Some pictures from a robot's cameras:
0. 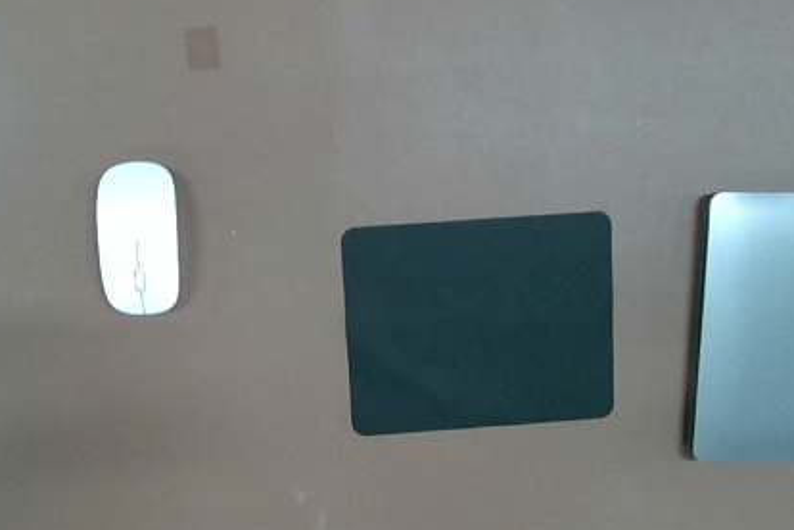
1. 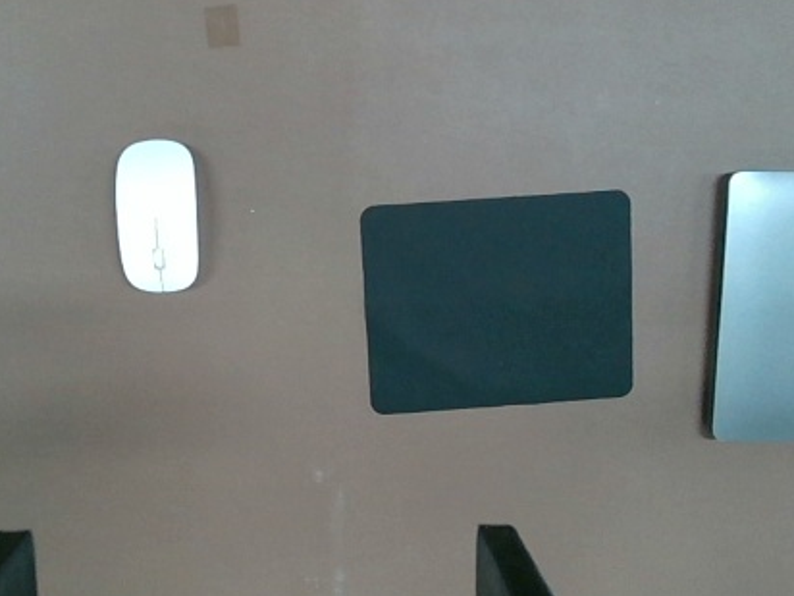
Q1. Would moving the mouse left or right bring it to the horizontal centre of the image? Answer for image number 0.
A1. Right

